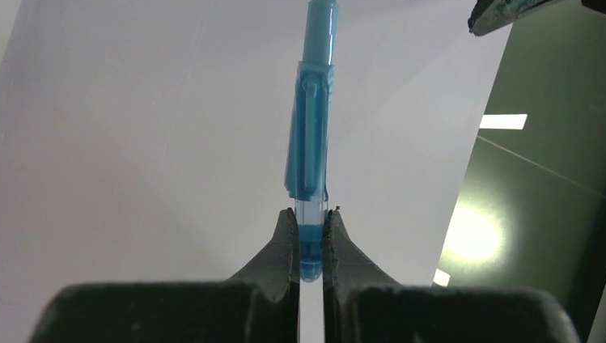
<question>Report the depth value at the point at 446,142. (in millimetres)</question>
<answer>838 millimetres</answer>
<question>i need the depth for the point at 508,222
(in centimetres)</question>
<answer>137.2 centimetres</answer>
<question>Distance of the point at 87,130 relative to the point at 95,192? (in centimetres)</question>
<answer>10.0 centimetres</answer>
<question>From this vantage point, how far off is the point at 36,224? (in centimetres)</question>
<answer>55.9 centimetres</answer>
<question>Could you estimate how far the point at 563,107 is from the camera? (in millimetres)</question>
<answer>1370 millimetres</answer>
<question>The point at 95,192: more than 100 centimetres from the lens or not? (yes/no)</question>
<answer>no</answer>
